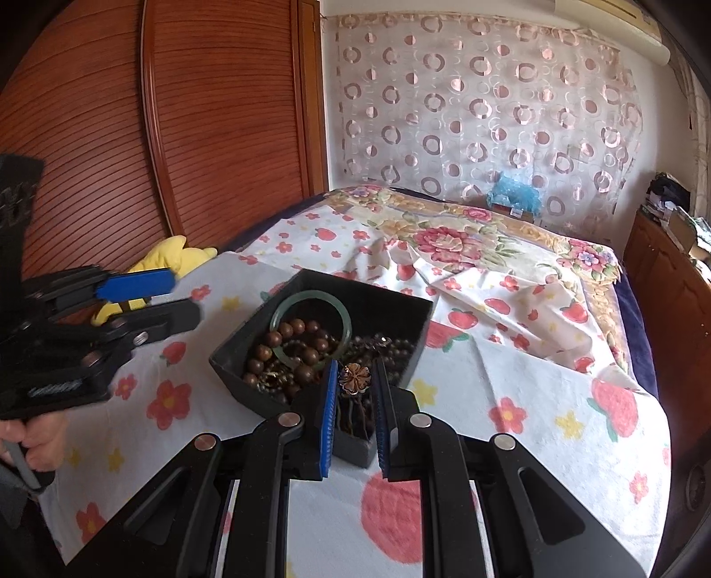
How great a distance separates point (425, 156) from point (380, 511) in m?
2.04

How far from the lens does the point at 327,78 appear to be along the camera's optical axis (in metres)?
1.64

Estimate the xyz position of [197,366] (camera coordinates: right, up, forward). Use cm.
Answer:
(-15.7, -6.7, 23.7)

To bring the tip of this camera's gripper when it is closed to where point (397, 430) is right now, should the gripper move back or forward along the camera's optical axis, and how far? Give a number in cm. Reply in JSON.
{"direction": "back", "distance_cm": 5.4}

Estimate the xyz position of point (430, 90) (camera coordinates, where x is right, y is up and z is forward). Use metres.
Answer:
(0.515, 1.419, 1.405)

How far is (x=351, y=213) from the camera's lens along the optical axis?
1.11 m

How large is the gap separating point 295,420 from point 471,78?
2023 millimetres

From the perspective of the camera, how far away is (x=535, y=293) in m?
0.66

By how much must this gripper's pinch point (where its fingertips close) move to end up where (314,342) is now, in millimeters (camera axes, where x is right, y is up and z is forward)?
(-33, 2, 89)

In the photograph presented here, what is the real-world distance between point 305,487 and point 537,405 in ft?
0.65

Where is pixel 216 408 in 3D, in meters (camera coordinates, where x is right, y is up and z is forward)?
(-0.119, -0.094, 0.202)

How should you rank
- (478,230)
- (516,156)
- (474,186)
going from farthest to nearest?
(474,186) > (516,156) > (478,230)

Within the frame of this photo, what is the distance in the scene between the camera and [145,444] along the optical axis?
0.16 metres

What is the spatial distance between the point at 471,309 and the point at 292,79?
1.17 metres

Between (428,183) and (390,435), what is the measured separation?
2.07 m

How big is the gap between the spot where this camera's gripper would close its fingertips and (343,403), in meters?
0.08

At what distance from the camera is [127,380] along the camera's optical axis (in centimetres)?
21.6

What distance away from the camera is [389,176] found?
1.97 metres

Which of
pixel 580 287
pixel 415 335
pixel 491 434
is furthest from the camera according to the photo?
pixel 580 287

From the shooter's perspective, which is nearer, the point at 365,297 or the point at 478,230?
the point at 365,297

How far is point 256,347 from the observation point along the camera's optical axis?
0.704 ft

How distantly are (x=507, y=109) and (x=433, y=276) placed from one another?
1.46 meters

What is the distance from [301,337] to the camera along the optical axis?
22.8 centimetres

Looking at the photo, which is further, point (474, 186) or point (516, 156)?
point (474, 186)

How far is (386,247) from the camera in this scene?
888mm

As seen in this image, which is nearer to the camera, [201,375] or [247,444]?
[247,444]

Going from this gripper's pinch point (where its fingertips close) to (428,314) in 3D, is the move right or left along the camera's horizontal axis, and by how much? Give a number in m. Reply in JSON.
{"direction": "right", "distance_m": 0.055}
